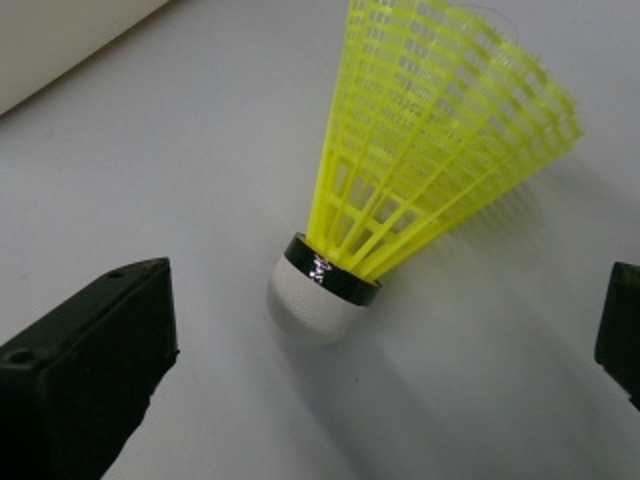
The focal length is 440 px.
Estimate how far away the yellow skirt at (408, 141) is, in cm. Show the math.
Real span ~ 5.0 cm
Endpoints: (326, 126), (542, 166)
Apparent span = sqrt((542 - 326)**2 + (166 - 126)**2) = 220 px
Distance = focal length * real span / apparent span = 440 * 5.0 / 220 = 10.0 cm
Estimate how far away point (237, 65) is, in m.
0.166
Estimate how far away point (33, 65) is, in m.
0.160
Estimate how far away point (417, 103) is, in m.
0.090
